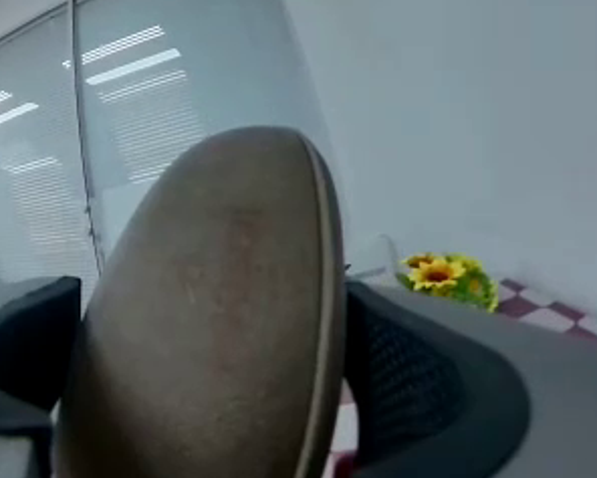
A string stretched from point (489, 216) to point (291, 126) would measure 742 mm.
Point (287, 1) is at a depth of 1033 mm.
Point (61, 107) is at a depth of 1090 mm.
Between point (291, 126) and point (489, 216), the greater distance from the camera belongs to point (291, 126).
The distance between the lens and point (17, 87) is 1056 mm.
Relative to the camera, point (13, 261) sits at a depth of 1225 mm.
